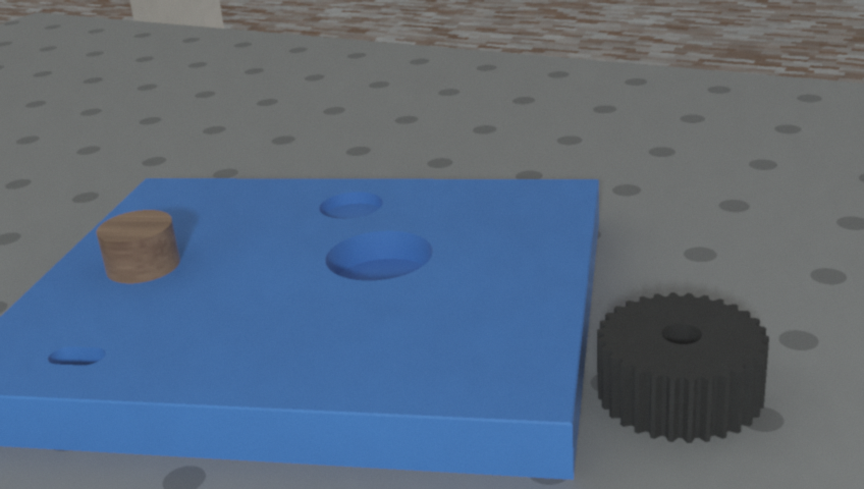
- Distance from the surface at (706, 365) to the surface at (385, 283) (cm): 11 centimetres
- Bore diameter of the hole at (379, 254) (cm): 4 centimetres
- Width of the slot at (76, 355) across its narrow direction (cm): 1 centimetre
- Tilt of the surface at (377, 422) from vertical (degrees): 0 deg
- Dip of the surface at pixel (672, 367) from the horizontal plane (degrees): 0 deg
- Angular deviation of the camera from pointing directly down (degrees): 63 deg
